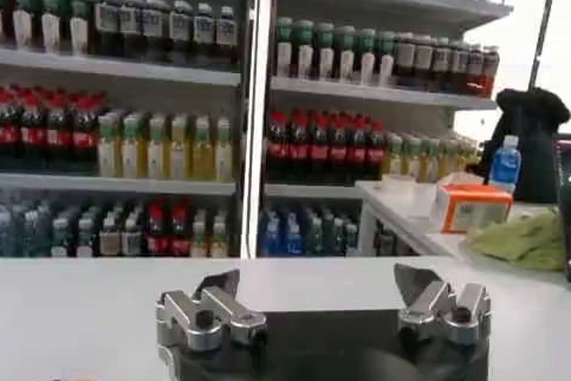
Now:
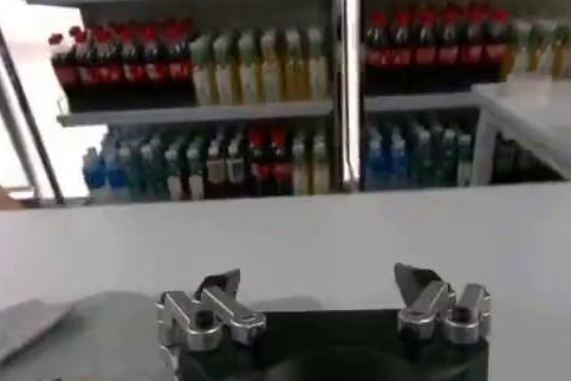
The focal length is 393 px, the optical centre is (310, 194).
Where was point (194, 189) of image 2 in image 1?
hidden
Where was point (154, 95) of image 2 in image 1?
[51, 161]
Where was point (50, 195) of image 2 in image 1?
out of view
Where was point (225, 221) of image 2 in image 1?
[120, 276]
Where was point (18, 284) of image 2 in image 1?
out of view
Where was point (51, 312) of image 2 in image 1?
out of view
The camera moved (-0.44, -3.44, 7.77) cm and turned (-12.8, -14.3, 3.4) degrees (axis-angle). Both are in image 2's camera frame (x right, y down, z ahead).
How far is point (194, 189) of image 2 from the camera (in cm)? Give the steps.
In image 1: hidden, so can't triangulate
Depth by eye ≈ 132.4 cm
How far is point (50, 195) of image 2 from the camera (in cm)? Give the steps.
In image 1: out of view, so can't triangulate
Depth by eye ≈ 212.9 cm
